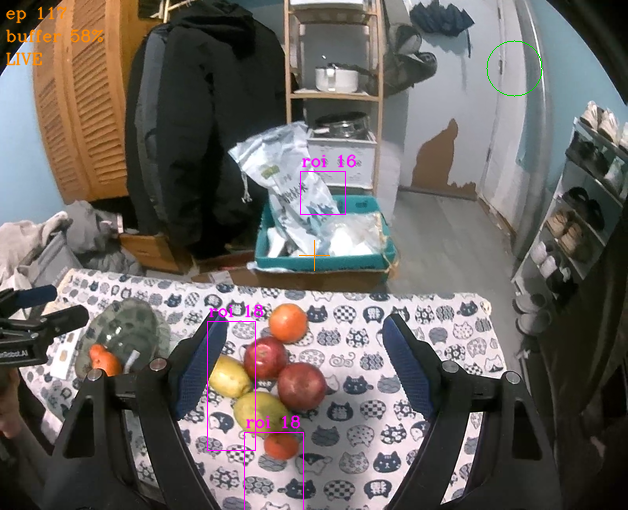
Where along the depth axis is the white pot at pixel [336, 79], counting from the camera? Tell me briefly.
I'd estimate 61 centimetres.
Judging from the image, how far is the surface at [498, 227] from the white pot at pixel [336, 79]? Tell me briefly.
Estimated: 144 centimetres.
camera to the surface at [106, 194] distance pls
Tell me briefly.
I'd estimate 76 centimetres.
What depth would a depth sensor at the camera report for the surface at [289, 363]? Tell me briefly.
Maybe 38 centimetres.
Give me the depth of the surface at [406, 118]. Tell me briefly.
Estimated at 88 centimetres.
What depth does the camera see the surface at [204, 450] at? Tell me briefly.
I'd say 25 centimetres.
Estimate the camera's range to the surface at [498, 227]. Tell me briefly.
I'd estimate 126 centimetres.
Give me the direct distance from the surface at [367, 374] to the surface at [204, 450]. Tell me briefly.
29 centimetres
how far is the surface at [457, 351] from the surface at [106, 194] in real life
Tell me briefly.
It comes to 127 centimetres.
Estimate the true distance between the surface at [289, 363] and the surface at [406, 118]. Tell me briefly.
Estimated: 104 centimetres.
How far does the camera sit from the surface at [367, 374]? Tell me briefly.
It's roughly 35 centimetres from the lens.
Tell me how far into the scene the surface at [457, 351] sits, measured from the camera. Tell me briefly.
Maybe 35 centimetres.
